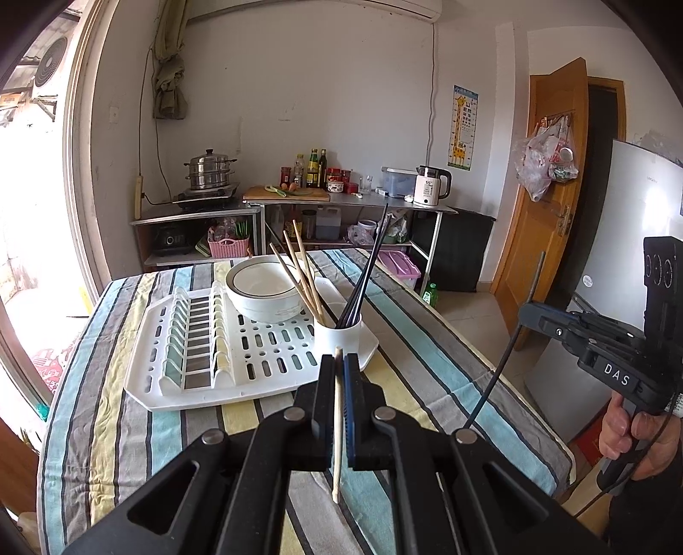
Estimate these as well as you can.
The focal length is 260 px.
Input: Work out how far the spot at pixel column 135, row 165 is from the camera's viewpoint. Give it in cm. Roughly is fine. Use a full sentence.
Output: From the lens, the spot at pixel column 135, row 165 is about 95 centimetres away.
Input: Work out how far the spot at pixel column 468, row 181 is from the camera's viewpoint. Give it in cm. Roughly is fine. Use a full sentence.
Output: From the lens, the spot at pixel column 468, row 181 is about 179 centimetres away.
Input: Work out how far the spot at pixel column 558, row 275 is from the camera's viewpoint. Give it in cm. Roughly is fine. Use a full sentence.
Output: From the lens, the spot at pixel column 558, row 275 is about 116 centimetres away.
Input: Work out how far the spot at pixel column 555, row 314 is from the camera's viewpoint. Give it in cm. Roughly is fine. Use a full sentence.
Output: From the lens, the spot at pixel column 555, row 314 is about 14 centimetres away.
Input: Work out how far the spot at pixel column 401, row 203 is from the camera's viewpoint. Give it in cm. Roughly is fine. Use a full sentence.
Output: From the lens, the spot at pixel column 401, row 203 is about 143 centimetres away.
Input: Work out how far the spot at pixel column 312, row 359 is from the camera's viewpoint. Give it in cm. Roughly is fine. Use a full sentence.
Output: From the lens, the spot at pixel column 312, row 359 is about 38 centimetres away.
